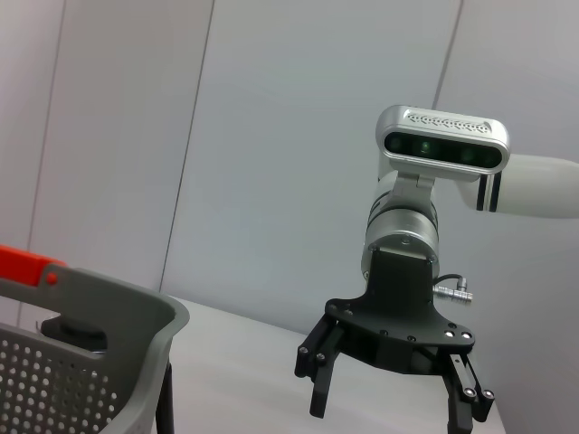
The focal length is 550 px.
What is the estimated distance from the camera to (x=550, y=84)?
0.80 meters

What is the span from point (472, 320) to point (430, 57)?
40.6 centimetres

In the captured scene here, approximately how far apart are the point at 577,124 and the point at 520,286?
0.25m

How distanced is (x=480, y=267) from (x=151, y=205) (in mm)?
516

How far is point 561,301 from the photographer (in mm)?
819

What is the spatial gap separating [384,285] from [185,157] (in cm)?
63.4

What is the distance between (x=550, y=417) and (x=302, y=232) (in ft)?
1.53

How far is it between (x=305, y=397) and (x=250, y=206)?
1.135ft

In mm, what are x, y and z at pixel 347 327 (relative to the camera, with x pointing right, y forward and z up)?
(42, 361, -70)

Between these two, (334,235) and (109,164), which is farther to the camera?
(334,235)

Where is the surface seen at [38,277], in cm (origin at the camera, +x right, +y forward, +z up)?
(-18.7, 42.4, -4.3)

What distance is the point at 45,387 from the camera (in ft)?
1.42

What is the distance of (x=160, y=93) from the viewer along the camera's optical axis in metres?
0.79

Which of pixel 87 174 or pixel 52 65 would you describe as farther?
pixel 87 174

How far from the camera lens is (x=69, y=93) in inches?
23.44

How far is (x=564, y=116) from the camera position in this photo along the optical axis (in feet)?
2.62

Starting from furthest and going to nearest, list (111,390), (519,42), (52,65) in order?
(519,42) → (52,65) → (111,390)

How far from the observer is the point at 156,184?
864 millimetres

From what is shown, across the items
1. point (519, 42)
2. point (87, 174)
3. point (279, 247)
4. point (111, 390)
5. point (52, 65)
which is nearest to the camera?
point (111, 390)

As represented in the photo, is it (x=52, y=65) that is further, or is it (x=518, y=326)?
(x=518, y=326)

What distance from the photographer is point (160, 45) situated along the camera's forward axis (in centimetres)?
75.8

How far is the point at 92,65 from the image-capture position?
0.62m

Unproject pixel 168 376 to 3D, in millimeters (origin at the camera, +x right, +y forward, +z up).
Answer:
(-100, 484, -137)
